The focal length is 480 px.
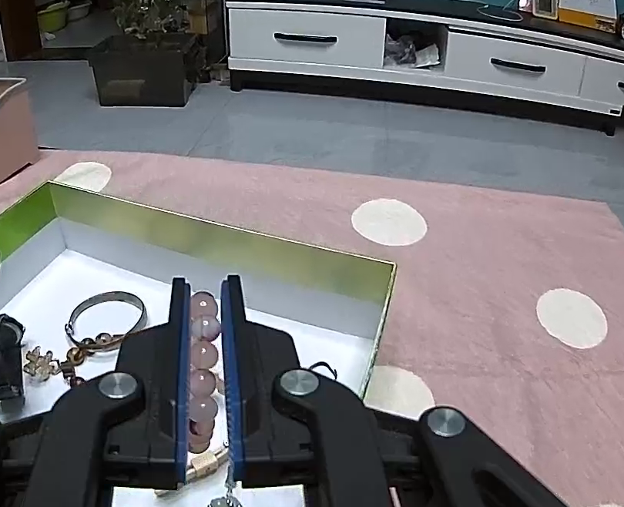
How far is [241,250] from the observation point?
0.314 meters

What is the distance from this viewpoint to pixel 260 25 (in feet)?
5.269

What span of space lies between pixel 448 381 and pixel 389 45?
5.297 feet

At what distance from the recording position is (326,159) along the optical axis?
1.432m

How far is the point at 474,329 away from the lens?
0.346 metres

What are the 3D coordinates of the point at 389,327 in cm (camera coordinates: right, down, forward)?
(5.8, 5.5, 34.6)

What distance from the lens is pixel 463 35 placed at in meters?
1.552

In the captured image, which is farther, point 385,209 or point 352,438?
point 385,209

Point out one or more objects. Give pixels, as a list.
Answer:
- silver bangle (107, 307)

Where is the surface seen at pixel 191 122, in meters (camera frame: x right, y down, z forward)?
(-0.417, -0.454, 1.573)

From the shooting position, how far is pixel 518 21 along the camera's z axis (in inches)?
60.31

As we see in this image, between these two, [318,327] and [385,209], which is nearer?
[318,327]

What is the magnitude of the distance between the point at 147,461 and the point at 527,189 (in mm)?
1497

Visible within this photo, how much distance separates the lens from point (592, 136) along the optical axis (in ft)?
5.559

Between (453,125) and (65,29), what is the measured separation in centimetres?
265.4

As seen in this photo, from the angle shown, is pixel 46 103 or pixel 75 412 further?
pixel 46 103

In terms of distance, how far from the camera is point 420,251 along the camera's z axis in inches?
16.37

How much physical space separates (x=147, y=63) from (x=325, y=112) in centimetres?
68.7
